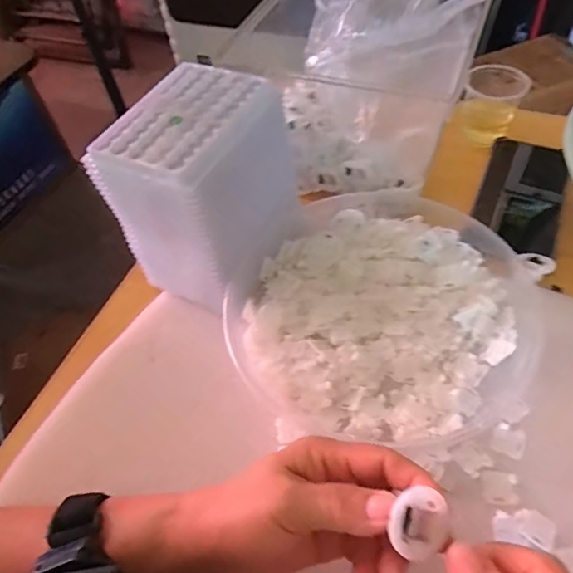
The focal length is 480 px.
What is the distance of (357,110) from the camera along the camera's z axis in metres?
0.42

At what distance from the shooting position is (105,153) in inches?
13.24

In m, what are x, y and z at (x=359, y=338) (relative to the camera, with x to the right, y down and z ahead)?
(0.057, 0.041, 0.382)

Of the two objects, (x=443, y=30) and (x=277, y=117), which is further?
(x=443, y=30)

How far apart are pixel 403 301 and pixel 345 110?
0.568ft

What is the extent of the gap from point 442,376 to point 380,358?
4.6 cm

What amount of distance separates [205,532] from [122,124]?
27.8 cm

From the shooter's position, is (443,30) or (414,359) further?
(443,30)

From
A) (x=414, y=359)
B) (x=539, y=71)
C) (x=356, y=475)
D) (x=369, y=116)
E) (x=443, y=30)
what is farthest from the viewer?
(x=539, y=71)

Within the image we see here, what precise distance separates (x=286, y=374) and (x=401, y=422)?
0.09 metres

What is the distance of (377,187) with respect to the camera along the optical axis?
468 millimetres

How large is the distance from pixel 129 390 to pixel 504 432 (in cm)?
28.2

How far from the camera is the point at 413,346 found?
369 millimetres

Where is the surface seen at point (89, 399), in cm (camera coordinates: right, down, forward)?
(-15.2, 8.7, 37.4)

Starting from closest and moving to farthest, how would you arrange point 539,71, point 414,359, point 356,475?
point 356,475 < point 414,359 < point 539,71

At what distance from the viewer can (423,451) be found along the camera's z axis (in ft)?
1.06

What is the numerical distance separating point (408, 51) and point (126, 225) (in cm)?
29.6

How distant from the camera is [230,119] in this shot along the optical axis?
0.34 meters

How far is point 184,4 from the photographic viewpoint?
1.25 meters

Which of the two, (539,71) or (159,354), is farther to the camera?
(539,71)

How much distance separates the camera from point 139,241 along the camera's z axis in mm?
406

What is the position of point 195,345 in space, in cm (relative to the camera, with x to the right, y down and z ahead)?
(-7.6, 5.0, 40.6)

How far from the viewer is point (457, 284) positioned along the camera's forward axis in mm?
391
